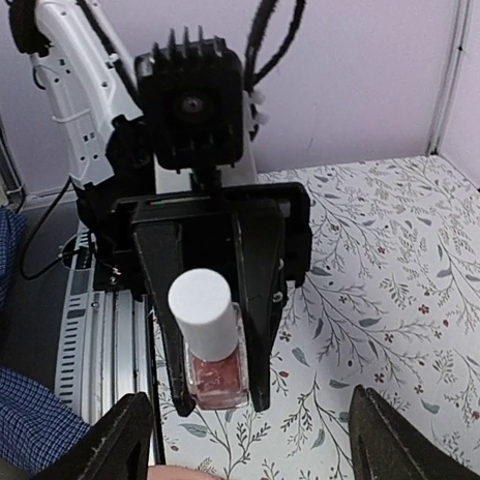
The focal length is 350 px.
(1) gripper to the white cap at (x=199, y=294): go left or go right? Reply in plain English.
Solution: Compared with the jaws, the white cap at (x=199, y=294) is off to the left.
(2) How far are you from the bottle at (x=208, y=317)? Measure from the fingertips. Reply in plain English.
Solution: The bottle at (x=208, y=317) sits 1.4 in from the gripper's fingertips.
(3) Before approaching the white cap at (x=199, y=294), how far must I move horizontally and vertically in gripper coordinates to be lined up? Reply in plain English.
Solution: The alignment correction needed for the white cap at (x=199, y=294) in gripper coordinates is 0.5 in left and 1.4 in up.
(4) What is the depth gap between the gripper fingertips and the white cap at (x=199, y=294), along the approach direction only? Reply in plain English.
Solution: In the gripper's forward direction, the gap from the tips to the white cap at (x=199, y=294) measures 0.3 in.
